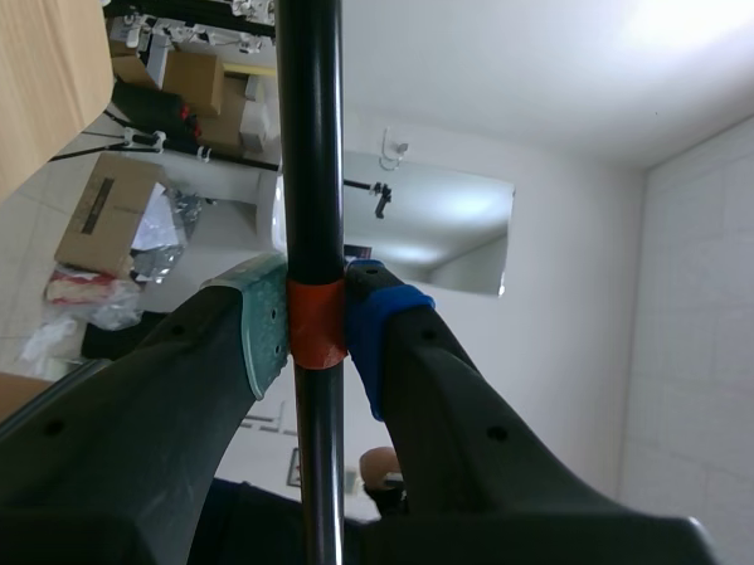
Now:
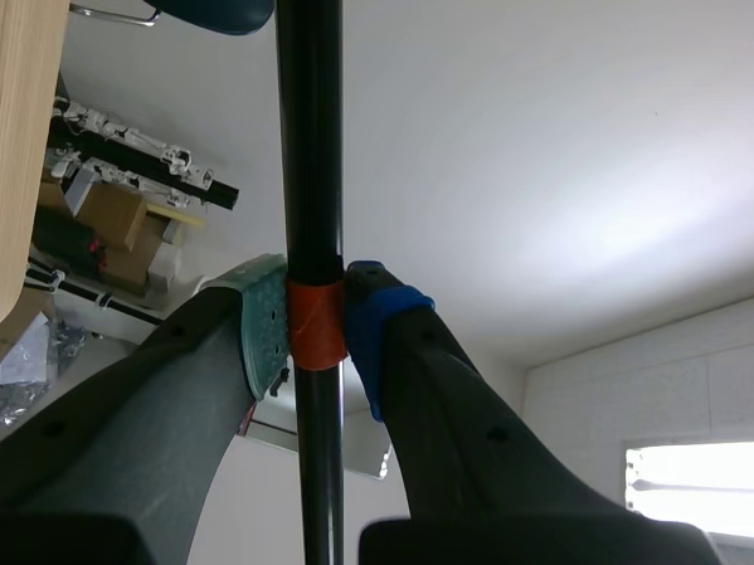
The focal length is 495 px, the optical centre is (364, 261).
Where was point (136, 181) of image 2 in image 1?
[205, 35]
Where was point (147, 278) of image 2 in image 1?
[241, 140]
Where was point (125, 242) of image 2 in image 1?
[212, 104]
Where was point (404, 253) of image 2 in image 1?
[494, 56]
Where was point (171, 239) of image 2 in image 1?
[254, 96]
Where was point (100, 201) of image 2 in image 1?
[179, 68]
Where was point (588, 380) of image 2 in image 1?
[721, 166]
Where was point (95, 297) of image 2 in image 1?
[196, 150]
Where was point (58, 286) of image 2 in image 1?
[162, 146]
